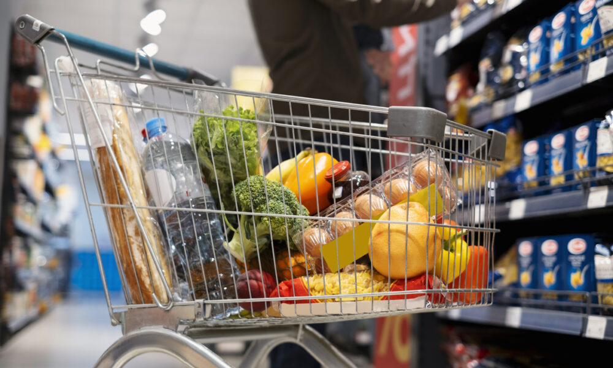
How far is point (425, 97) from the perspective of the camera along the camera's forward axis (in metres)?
2.52

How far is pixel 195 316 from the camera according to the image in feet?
2.88

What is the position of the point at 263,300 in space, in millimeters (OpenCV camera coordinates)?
(-73, 197, 871)

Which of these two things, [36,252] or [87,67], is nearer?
[87,67]

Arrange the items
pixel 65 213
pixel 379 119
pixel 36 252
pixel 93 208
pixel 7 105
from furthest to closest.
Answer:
pixel 93 208 → pixel 65 213 → pixel 36 252 → pixel 7 105 → pixel 379 119

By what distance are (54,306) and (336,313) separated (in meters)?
9.12

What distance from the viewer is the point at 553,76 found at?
178 cm

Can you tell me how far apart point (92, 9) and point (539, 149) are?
17.6 feet

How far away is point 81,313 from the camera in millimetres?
7738

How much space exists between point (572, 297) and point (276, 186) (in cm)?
120

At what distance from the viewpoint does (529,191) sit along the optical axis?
6.05 ft

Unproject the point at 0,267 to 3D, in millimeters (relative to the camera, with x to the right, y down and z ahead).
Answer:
(-2263, 614, 3791)

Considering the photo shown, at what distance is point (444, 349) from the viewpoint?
2342mm

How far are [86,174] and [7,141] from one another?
12.1 meters

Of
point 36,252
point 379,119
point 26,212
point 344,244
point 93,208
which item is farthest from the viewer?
point 93,208

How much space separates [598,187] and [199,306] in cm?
123

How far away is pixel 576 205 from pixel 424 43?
1294 millimetres

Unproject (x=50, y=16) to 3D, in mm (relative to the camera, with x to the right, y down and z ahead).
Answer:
(-3031, -1985, 6074)

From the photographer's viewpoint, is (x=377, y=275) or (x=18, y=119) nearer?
(x=377, y=275)

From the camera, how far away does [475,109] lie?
2203 mm

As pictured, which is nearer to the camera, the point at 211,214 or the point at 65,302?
the point at 211,214

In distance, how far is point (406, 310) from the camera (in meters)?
0.87

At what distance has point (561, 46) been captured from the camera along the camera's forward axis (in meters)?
1.72
